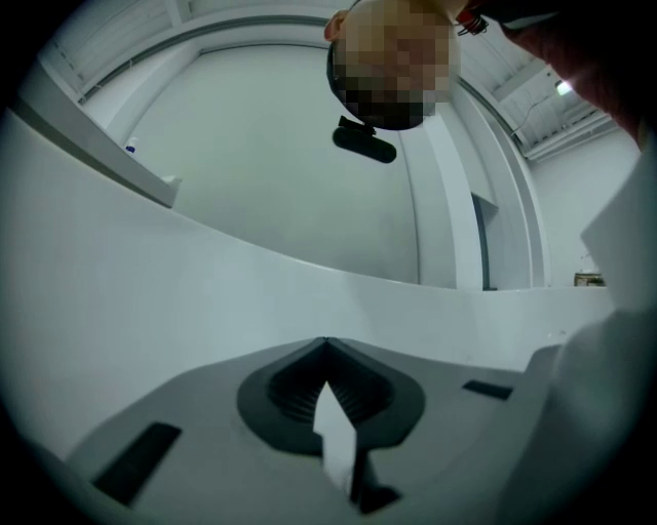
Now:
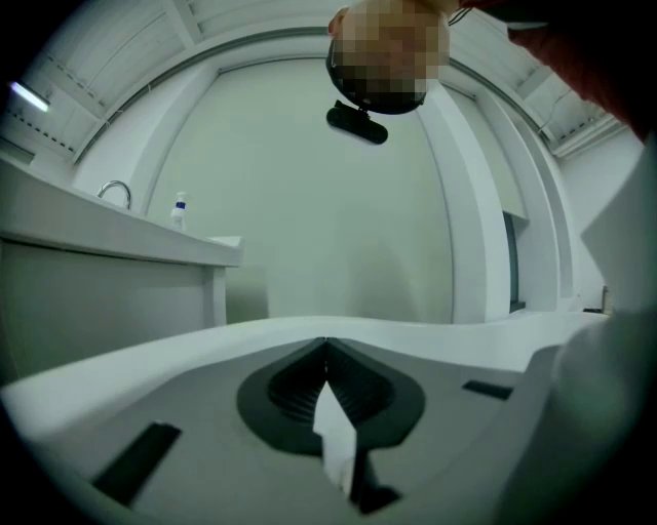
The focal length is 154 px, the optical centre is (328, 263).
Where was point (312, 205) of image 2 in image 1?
[263, 163]
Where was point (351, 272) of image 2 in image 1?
[300, 231]
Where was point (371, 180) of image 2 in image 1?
[328, 145]
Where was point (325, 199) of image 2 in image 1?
[278, 158]
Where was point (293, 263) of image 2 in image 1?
[234, 219]
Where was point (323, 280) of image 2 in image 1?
[267, 238]
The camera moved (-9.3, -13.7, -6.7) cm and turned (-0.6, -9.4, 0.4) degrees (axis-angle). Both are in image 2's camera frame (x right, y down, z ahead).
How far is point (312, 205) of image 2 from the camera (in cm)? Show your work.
Match in image 1: (263, 163)
Lens distortion: too large to triangulate
Depth ≈ 56.5 cm
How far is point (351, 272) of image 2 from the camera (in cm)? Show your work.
Match in image 1: (300, 231)
Lens distortion: small
With the camera's turn undone = (300, 231) rotated by (0.6, 9.4, -0.4) degrees = (325, 230)
Shift in y = 230 - 272 = -42 px
Pixels from centre = 230 - 263 = -33 px
Depth = (focal length · move down - pixels from centre · move ahead) / shift = (154 · (-13.7) - (-33) · (-6.7)) / (-42) = (-2109.8 - 221.1) / (-42) = -2330.9 / (-42) = 55.5 cm
